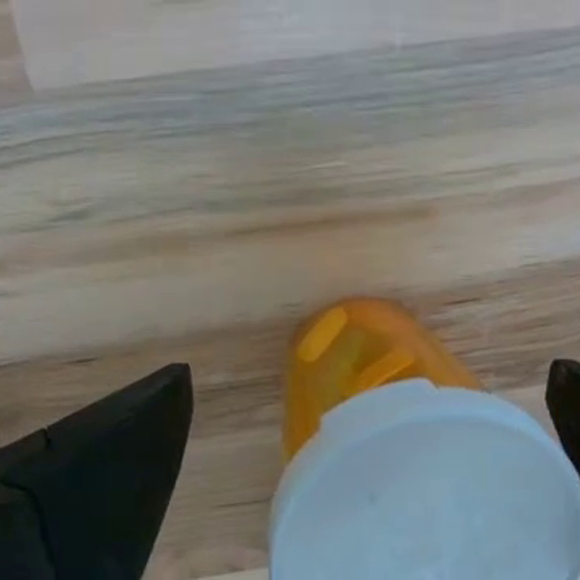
How close are the fingertips to the white cap at (430, 493), distance-wise? Round it.
Answer: about 5 centimeters
